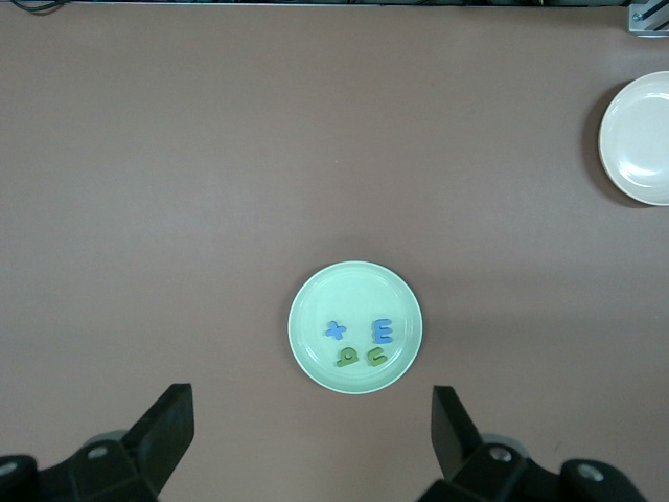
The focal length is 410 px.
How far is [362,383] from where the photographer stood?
617 millimetres

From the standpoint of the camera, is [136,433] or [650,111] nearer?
[136,433]

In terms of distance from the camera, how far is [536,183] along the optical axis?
24.65 inches

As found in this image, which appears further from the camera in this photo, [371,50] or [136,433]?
[371,50]

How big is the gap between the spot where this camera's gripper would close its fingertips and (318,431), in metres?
0.516

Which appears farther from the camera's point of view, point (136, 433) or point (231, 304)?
point (231, 304)

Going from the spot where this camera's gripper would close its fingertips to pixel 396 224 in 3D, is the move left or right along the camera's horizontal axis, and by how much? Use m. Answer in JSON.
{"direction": "right", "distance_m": 0.101}

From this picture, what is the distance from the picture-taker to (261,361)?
0.628 metres

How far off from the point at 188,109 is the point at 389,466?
2.087 feet

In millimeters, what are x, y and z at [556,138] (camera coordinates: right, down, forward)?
(340, -181, 624)

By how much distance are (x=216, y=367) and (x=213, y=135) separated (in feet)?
1.169

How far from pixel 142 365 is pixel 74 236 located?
223 millimetres

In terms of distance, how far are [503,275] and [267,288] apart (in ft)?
1.205

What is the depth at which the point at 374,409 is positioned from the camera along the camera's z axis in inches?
24.94

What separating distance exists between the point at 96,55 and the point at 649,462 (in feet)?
3.512

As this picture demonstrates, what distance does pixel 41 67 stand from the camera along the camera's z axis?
0.604m

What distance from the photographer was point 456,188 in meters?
0.624

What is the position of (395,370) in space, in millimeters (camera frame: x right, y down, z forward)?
(87, 174, 612)

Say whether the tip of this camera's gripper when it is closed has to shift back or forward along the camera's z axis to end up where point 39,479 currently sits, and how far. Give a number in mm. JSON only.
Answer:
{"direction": "back", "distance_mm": 64}

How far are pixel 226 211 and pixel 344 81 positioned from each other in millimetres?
268

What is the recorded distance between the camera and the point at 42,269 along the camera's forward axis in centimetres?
61.5

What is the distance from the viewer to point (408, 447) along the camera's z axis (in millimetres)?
637

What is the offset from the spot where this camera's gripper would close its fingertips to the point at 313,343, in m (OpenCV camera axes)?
(-0.028, 0.073, 0.460)

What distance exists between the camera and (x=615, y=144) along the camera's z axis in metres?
0.617

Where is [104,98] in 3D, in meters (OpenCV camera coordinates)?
(-0.354, -0.237, 0.608)
